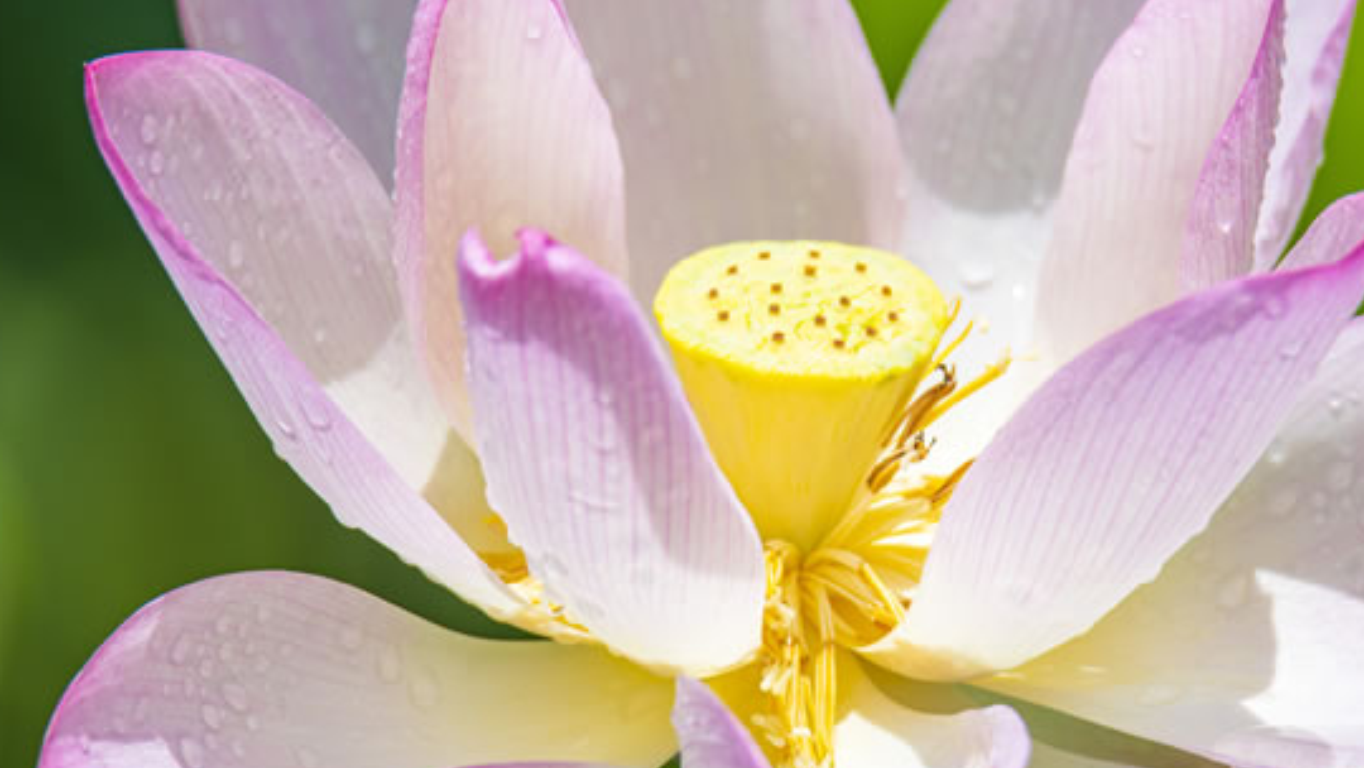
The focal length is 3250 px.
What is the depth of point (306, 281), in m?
0.343
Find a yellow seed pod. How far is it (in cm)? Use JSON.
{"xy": [799, 367], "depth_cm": 34.7}
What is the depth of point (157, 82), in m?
0.326
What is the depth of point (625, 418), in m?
0.301
